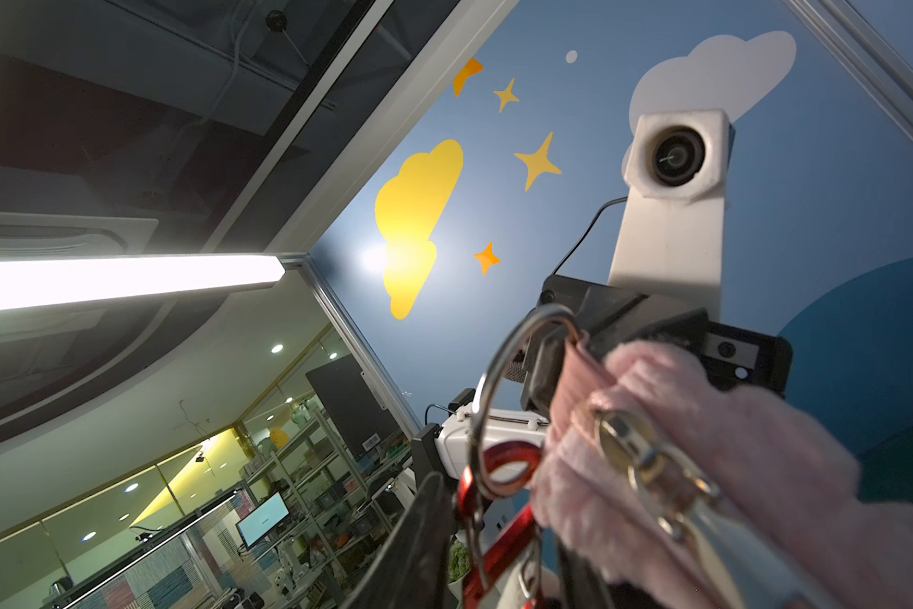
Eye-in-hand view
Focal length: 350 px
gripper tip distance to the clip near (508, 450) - 11 millimetres
